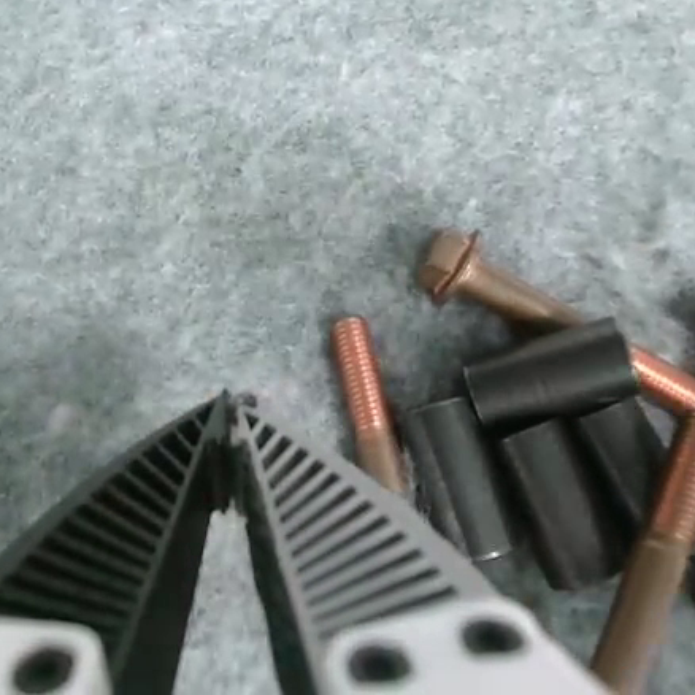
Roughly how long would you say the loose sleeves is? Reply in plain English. Somewhere around 1.3 inches.
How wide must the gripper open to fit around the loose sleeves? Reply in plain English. Approximately 0.7 inches.
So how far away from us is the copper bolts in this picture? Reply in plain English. Estimated at 6.4 inches.
